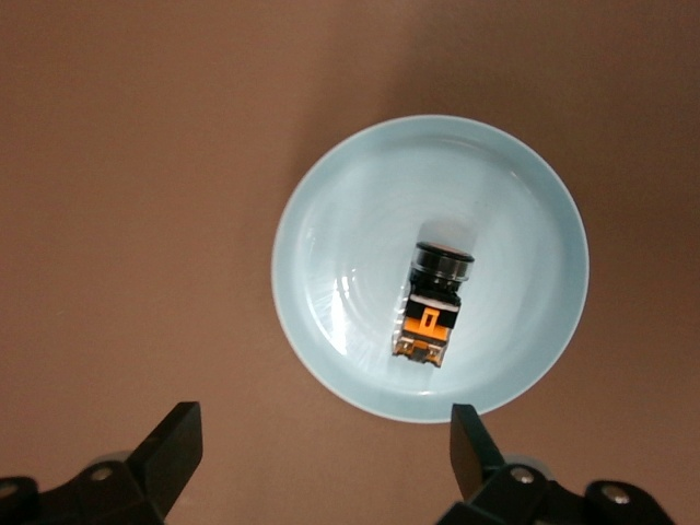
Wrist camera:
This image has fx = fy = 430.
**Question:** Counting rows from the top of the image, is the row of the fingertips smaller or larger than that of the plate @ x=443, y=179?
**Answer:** larger

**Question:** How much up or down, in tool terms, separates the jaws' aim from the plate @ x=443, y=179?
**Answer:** 11 cm up

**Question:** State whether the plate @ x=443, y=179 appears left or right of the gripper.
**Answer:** right

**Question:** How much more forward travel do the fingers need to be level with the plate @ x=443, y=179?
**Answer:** roughly 10 cm

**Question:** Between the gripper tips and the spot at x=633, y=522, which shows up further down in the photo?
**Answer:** the spot at x=633, y=522

